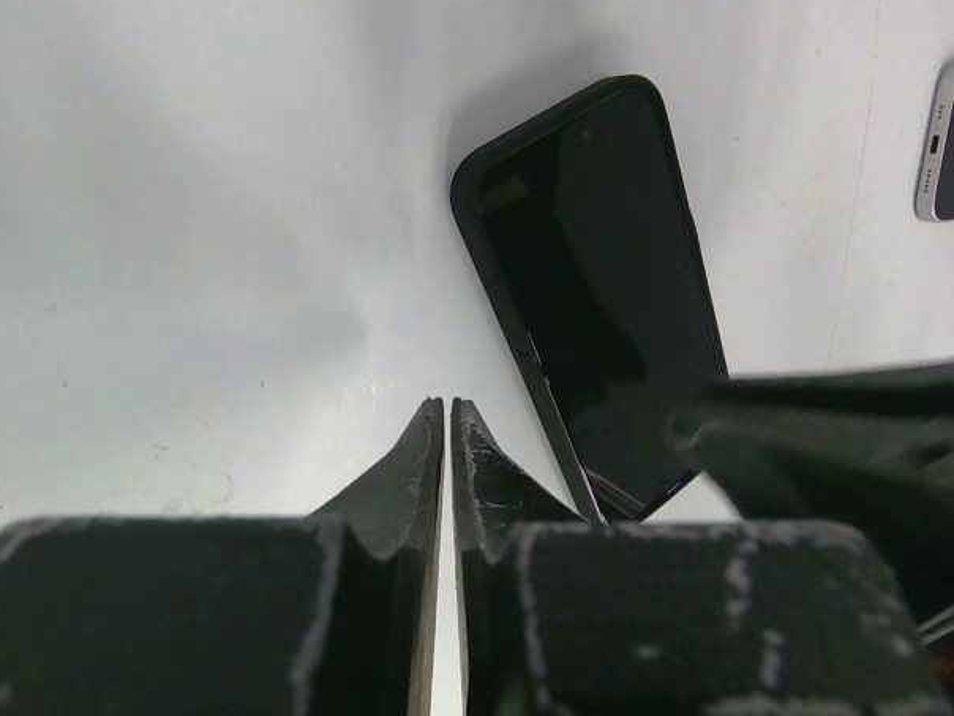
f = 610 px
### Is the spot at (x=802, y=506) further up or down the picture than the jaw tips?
down

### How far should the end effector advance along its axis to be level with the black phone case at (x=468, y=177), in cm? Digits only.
6.1

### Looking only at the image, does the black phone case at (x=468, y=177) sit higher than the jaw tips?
yes

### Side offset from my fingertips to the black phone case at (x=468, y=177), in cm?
right: 0.8

